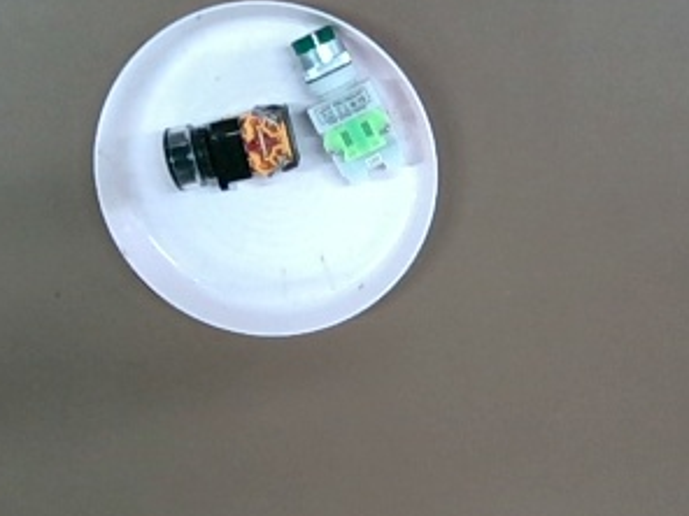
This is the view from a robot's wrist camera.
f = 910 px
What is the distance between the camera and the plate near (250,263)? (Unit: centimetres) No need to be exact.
roughly 52cm
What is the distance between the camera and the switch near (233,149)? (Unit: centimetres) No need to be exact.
roughly 47cm
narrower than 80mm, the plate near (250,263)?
no
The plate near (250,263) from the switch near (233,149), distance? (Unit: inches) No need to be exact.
roughly 3in
